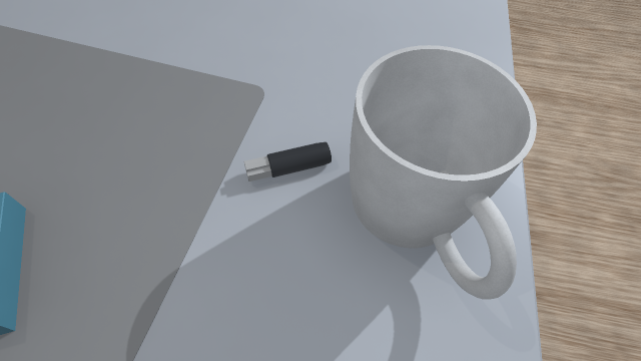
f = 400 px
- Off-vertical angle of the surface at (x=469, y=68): 0°
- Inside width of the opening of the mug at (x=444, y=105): 7.6 cm
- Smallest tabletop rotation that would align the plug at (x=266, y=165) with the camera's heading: 70°
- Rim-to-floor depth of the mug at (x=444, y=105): 8.0 cm
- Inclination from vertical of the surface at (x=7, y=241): 0°
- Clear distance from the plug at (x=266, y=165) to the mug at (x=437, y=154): 1.6 cm
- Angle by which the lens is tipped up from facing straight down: 32°
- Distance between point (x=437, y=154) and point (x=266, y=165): 10.9 cm
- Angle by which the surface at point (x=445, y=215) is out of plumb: 3°
